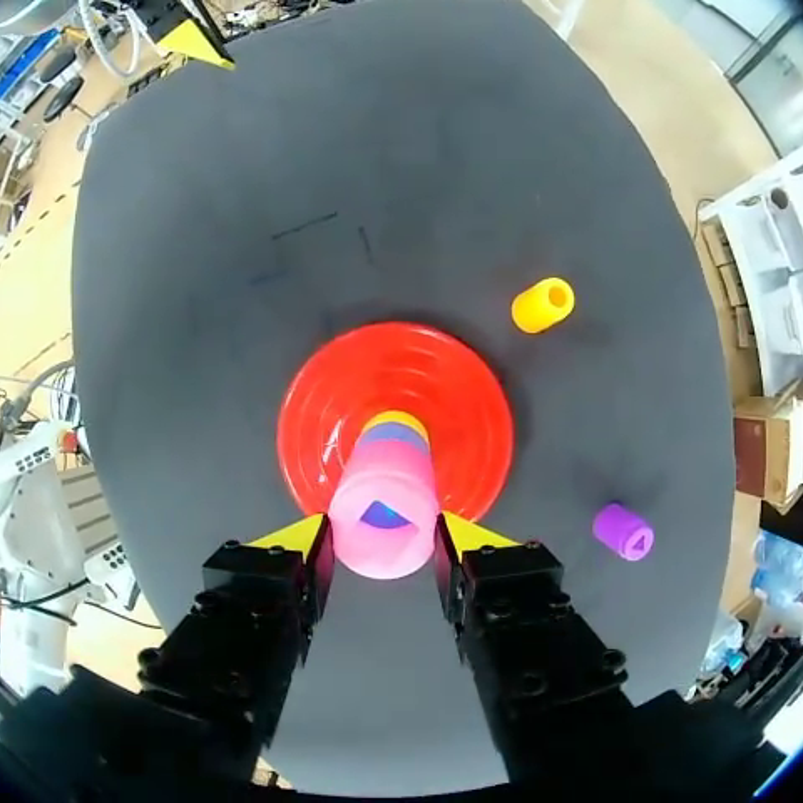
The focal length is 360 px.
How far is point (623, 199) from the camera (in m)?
0.240
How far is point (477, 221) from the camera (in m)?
0.250
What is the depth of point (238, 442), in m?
0.266
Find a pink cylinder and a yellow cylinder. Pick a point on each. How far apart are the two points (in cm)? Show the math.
Pink cylinder: pixel (387, 475), depth ≈ 11.1 cm
Yellow cylinder: pixel (542, 305), depth ≈ 20.9 cm
Gap across the image ≈ 12.7 cm
Depth gap = 20.9 - 11.1 = 9.8 cm
Total distance = √(gap across the image² + depth gap²) = √(12.7² + 9.8²) = 16.0 cm
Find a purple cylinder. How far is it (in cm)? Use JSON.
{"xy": [621, 527], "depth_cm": 22.4}
